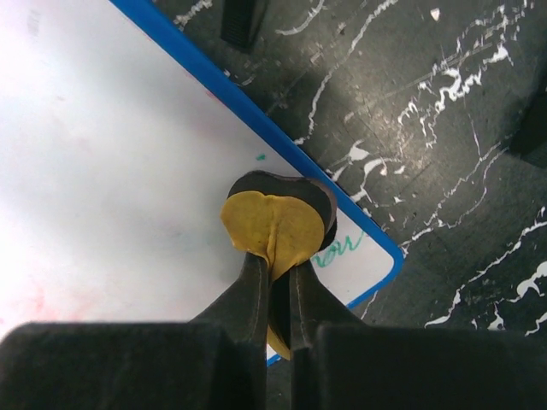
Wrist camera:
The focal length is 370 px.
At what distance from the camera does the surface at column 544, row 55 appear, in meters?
0.173 meters
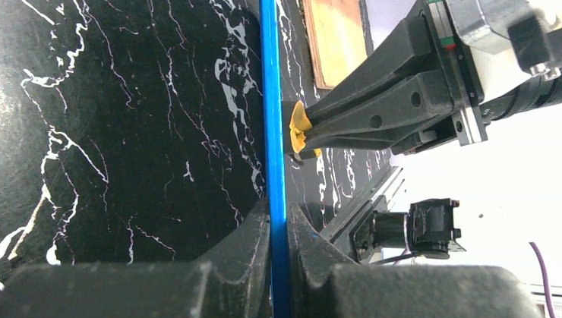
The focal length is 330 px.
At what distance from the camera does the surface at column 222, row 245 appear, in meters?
0.089 meters
